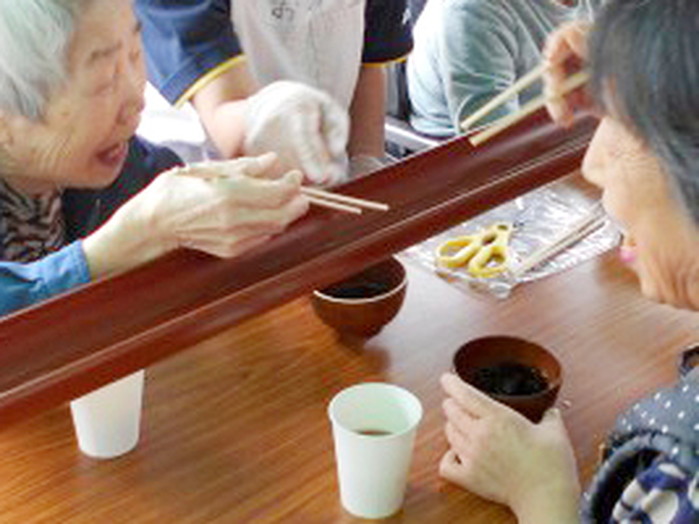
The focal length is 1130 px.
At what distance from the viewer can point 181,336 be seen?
0.85 metres

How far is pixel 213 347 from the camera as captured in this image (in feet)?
5.31

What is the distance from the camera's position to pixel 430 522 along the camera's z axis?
1304mm

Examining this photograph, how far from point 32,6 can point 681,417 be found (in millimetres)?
1065

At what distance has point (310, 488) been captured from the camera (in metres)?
1.35

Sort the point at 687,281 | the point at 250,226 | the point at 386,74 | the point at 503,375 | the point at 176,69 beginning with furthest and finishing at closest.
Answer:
the point at 386,74 → the point at 176,69 → the point at 503,375 → the point at 687,281 → the point at 250,226

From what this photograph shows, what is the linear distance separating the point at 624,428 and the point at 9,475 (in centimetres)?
73

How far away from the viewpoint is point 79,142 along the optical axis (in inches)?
67.0

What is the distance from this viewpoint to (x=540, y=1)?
8.55 ft

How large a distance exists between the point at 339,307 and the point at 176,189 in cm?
46

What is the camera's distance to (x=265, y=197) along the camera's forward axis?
1.01 metres

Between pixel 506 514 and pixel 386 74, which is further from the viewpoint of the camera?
pixel 386 74

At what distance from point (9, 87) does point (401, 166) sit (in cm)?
84

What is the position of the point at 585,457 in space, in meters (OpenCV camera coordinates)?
(0.30, 0.24, 1.43)

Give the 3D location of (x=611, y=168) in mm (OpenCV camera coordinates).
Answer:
(257, -91, 1100)

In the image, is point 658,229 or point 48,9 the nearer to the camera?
point 658,229

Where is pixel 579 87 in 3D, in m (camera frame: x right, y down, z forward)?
(0.23, -0.18, 1.13)

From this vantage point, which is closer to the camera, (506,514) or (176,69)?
(506,514)

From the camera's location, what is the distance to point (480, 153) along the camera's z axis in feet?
3.45

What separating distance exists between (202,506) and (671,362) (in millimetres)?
713

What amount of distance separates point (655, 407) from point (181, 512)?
56 centimetres

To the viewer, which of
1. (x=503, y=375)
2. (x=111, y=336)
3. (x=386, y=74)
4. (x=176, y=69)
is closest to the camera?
(x=111, y=336)

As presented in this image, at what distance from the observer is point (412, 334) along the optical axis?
1.67m
